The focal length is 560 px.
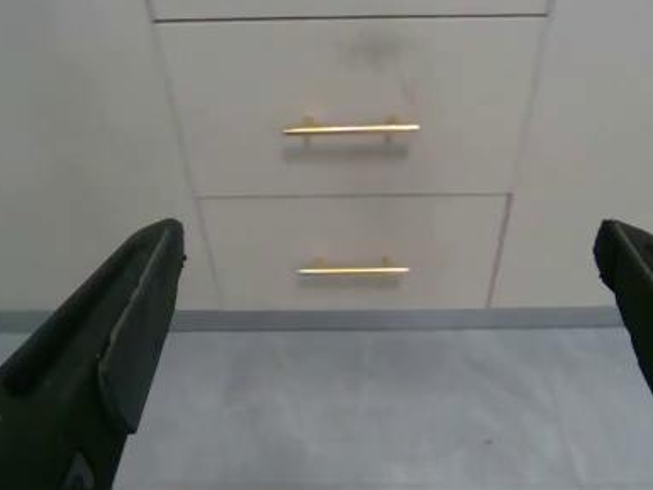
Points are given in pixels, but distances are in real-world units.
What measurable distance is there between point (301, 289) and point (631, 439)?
482 millimetres

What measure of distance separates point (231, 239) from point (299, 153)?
0.508 ft

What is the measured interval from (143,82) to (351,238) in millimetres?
290

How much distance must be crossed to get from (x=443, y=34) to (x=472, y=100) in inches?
3.00

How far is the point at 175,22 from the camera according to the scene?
527mm

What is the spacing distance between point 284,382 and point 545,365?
381 mm

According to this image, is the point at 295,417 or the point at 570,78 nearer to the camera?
the point at 570,78

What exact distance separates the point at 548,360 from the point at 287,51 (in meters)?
0.576

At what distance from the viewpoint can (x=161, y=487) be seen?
705mm

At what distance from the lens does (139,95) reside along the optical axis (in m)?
0.576

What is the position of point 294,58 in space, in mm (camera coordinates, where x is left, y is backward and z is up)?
(31, -540, 181)

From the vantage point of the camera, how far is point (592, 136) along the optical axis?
0.582 meters

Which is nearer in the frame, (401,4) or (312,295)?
(401,4)

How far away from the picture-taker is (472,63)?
535mm

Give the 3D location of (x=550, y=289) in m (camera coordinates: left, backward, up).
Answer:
(-0.300, -0.729, -0.059)

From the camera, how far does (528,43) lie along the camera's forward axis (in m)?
0.520

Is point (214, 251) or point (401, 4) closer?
point (401, 4)

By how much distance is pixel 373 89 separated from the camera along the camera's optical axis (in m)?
0.556

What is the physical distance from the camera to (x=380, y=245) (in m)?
0.687

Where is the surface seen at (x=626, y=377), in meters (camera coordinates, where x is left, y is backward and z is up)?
(-0.435, -0.780, -0.192)

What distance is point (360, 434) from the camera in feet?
2.412
